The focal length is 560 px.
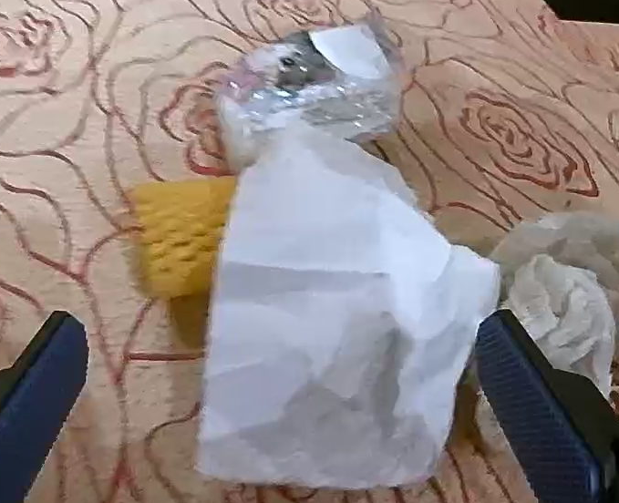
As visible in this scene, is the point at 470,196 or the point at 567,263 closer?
the point at 567,263

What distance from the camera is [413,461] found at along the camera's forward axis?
14.1 cm

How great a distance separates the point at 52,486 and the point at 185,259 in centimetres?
7.9

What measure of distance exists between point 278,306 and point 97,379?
0.203 ft

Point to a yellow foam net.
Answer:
(179,237)

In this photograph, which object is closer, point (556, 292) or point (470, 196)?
point (556, 292)

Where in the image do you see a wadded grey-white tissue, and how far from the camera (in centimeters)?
[569,286], 14.6 centimeters

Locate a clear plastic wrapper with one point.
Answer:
(310, 91)

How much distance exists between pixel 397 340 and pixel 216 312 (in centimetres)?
4.8

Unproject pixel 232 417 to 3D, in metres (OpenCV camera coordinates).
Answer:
(-0.018, 0.042, 0.135)

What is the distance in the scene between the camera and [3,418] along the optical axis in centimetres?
7.5

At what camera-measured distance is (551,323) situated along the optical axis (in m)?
0.142

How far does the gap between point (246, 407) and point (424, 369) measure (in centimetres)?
4.7

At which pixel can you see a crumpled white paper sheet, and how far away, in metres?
(332, 313), 0.148 metres

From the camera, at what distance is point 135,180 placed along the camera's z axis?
21.0cm

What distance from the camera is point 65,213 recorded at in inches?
7.67

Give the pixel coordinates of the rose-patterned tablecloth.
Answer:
(24, 133)

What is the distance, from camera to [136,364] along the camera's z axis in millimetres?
165

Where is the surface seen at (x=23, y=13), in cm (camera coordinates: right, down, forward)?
(-16.7, -13.5, 27.6)

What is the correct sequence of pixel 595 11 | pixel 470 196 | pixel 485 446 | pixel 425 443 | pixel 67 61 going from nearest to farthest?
pixel 595 11
pixel 425 443
pixel 485 446
pixel 470 196
pixel 67 61

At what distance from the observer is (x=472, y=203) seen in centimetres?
22.5

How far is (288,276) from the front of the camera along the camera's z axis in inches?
5.93
